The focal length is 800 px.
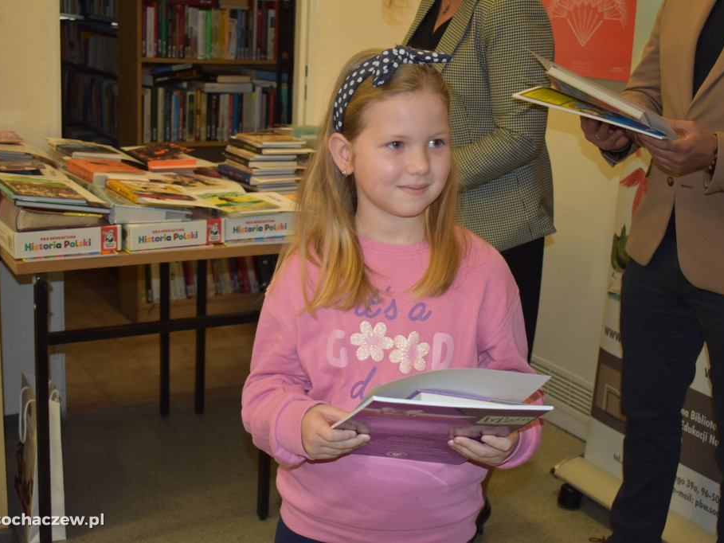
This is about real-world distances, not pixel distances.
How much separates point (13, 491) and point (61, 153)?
1.07 m

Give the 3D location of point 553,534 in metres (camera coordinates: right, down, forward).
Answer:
(0.56, 0.77, 2.34)

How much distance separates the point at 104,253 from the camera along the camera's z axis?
2041mm

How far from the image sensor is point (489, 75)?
189cm

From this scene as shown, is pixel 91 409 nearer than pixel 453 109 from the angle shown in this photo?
No

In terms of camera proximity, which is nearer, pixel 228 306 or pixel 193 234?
pixel 193 234

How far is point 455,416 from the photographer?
0.95 metres

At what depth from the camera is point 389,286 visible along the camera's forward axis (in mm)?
1240

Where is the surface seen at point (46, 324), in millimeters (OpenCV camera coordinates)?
(-809, 136, 2033)

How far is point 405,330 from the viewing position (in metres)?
1.21

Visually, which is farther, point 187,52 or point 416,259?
point 187,52

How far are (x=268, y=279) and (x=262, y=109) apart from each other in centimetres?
220

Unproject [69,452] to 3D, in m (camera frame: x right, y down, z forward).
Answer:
(-0.98, 0.61, 2.67)

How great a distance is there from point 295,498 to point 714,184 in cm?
99

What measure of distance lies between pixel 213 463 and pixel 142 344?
3.88 feet

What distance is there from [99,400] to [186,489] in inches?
31.3

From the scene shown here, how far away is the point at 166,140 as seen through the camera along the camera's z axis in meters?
4.22

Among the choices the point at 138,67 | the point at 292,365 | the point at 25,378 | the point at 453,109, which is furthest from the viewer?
the point at 138,67

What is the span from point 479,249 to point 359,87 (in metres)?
0.32

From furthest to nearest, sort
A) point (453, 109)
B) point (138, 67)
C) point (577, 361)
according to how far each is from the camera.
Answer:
point (138, 67)
point (577, 361)
point (453, 109)

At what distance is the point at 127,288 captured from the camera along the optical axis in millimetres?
3972

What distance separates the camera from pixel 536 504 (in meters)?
2.50

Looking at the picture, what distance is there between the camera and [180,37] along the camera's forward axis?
4.07 metres
